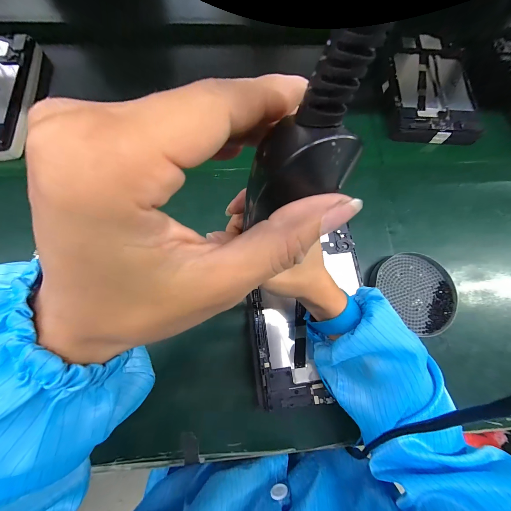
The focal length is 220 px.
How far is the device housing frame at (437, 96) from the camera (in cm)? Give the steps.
Edges: (430, 35), (430, 144)
True size ≈ 20.2 cm
Apparent size = 144 - 35 = 109 px
Depth = focal length * true size / apparent size = 220 * 20.2 / 109 = 40.8 cm
